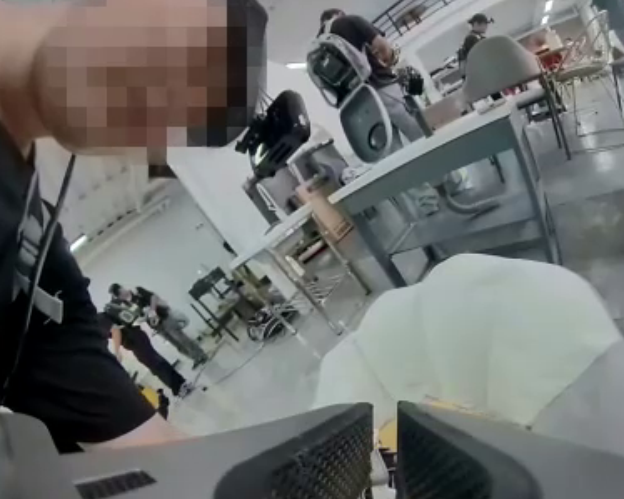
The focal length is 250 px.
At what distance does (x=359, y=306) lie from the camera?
6.262 feet

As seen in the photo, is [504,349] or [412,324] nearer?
[504,349]

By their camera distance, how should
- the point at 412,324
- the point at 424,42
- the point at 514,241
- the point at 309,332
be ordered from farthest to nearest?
the point at 424,42 → the point at 309,332 → the point at 514,241 → the point at 412,324

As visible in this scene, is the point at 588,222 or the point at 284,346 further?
the point at 284,346

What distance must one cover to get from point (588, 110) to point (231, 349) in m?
5.053

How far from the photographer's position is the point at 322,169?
2827 millimetres

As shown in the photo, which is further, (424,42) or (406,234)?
(424,42)

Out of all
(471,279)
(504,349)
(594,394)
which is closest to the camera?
(594,394)

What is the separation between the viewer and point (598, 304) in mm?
220

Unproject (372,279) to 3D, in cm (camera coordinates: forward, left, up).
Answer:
(194.3, -47.7, -23.8)

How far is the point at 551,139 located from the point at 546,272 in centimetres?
213.5

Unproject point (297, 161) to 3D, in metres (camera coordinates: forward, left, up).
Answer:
(3.060, 0.196, 1.065)

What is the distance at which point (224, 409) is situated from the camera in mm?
2051

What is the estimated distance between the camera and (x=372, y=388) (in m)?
0.635

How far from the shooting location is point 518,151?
0.494m

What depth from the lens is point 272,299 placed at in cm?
284.0

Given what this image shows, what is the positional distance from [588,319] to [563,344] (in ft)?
0.198

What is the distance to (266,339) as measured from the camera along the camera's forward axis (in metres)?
2.644

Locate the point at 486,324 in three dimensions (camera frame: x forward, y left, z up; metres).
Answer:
(0.410, -0.347, -0.152)

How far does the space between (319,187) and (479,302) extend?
2444 millimetres

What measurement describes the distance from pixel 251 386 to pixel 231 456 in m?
2.358

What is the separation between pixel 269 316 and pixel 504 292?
7.903 feet

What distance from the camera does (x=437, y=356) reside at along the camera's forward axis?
0.515 m
